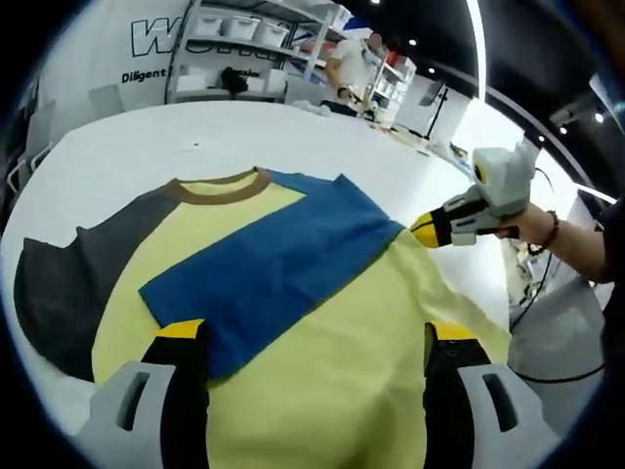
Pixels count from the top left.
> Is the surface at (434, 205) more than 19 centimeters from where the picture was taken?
yes
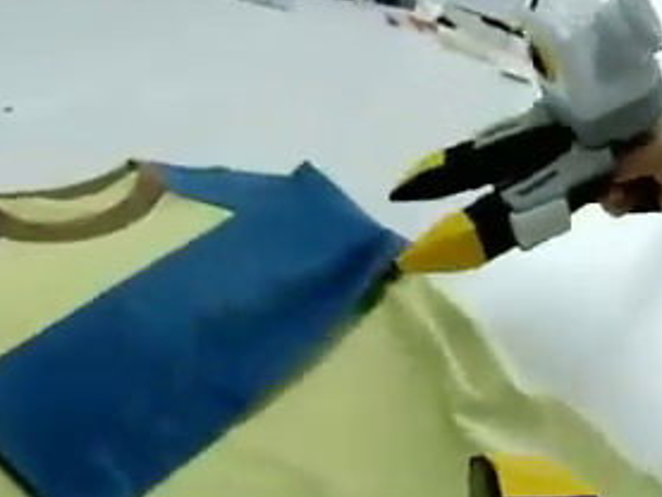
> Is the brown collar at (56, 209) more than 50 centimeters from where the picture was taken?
no
